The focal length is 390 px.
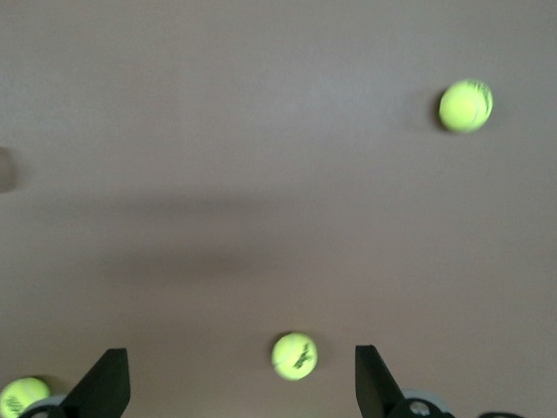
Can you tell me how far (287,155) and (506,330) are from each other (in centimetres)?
46.9

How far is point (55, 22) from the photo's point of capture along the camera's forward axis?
1.828 ft

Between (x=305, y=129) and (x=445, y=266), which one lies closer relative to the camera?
(x=305, y=129)

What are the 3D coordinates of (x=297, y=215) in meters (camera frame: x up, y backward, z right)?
(-0.010, -0.612, 0.030)

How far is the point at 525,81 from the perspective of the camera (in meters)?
0.57

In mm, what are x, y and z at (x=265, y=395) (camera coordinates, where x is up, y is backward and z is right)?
(-328, -672, -24)

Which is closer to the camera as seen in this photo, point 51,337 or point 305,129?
point 305,129

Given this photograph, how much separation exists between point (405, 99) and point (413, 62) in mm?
53

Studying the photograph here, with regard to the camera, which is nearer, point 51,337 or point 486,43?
point 486,43

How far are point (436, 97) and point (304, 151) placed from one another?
211mm

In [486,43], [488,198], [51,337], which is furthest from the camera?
[51,337]

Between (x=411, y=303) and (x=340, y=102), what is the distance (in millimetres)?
345

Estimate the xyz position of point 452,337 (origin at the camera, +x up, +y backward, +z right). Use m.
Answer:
(-0.217, -0.651, 0.292)

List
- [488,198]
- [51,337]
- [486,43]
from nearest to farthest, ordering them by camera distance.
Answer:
[486,43], [488,198], [51,337]

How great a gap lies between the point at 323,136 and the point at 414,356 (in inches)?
15.84

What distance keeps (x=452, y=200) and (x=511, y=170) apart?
9.9 centimetres

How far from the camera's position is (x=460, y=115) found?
21.16 inches

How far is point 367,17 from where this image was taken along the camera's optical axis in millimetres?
557

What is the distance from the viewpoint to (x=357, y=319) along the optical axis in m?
0.65

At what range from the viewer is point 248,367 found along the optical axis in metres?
0.66

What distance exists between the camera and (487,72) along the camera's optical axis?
0.57 m

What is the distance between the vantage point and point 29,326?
0.65 m

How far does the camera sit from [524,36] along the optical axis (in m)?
0.56
